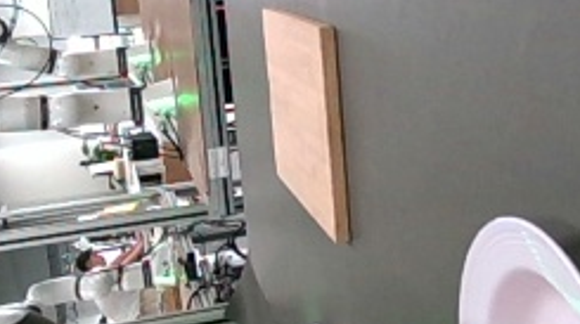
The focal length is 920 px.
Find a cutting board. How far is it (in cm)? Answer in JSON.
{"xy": [299, 46], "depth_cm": 106.0}
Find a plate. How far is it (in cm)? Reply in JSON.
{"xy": [531, 313], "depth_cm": 55.2}
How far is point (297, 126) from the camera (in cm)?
112.7
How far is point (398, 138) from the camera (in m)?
0.80
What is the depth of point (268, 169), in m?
1.43
